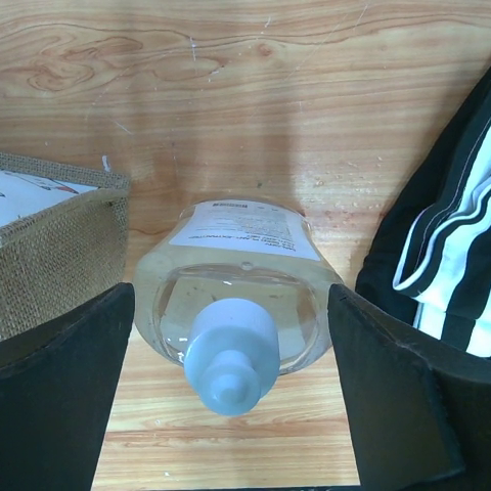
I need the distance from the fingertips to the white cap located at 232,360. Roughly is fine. 4 centimeters
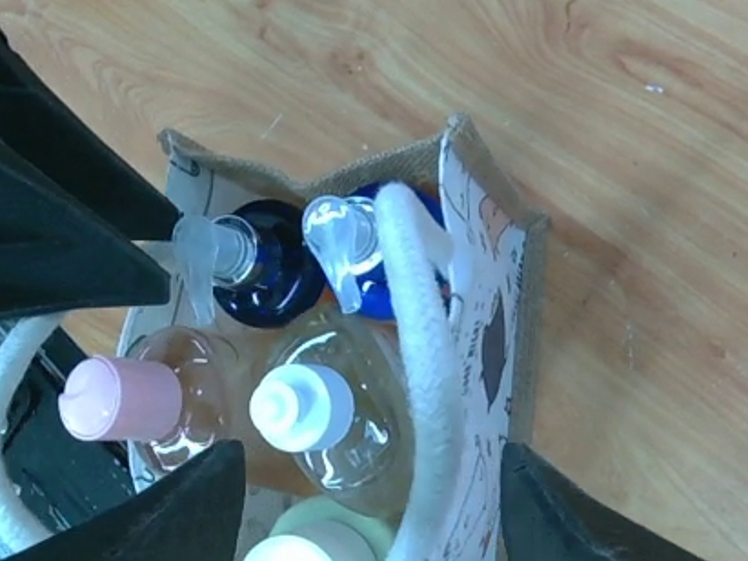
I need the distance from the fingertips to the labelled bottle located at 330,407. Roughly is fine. 9 centimeters
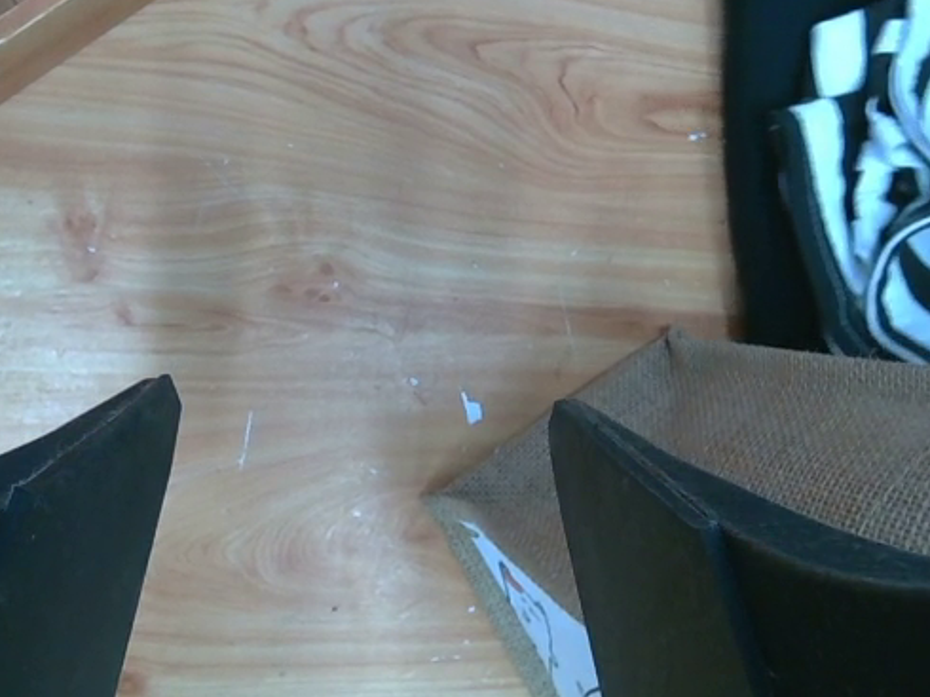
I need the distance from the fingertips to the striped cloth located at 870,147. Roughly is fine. 28 centimeters
